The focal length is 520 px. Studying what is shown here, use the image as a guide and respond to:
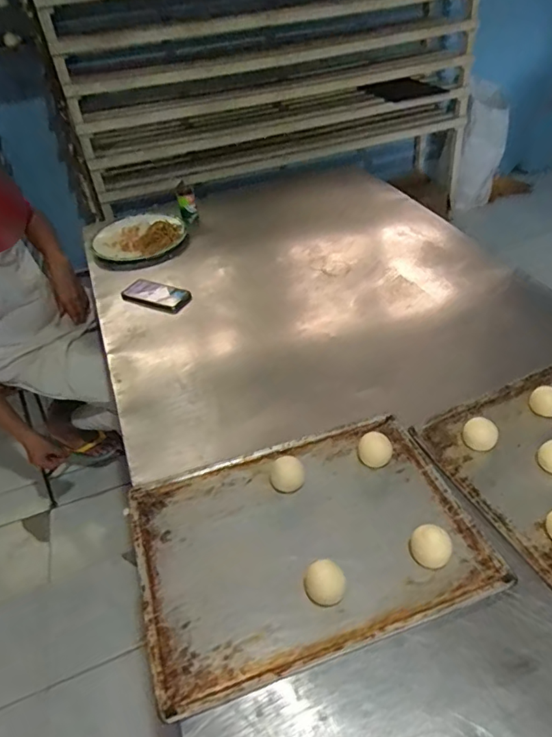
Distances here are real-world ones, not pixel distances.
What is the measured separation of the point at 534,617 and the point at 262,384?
0.568 metres

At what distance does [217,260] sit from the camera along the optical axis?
1.474 meters

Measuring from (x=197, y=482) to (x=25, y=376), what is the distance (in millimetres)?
951

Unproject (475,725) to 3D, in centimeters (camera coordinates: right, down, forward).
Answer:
(20.9, 37.3, 54.4)

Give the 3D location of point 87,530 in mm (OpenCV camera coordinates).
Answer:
(-681, 583, 1872)

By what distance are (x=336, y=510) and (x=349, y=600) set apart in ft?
0.457

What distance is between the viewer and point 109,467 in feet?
6.556

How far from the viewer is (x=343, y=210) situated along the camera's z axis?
63.16 inches

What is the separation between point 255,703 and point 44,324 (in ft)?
4.087

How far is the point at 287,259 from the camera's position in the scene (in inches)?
54.96

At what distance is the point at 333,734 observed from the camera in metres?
0.546

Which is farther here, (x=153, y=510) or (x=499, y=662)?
(x=153, y=510)

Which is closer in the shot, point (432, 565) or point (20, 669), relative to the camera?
point (432, 565)

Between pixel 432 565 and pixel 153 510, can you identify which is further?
pixel 153 510

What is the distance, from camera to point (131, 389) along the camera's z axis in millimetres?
1018

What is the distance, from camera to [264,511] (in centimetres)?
77.1

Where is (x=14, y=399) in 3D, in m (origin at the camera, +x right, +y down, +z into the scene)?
(-0.860, 0.101, 1.702)

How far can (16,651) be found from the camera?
4.907ft

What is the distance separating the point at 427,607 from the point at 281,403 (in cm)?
42.6

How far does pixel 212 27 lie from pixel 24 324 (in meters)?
1.768

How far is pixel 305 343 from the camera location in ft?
3.521

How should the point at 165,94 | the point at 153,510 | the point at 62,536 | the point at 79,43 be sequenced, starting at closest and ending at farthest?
the point at 153,510 → the point at 62,536 → the point at 79,43 → the point at 165,94

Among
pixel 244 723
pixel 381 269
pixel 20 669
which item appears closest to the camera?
pixel 244 723
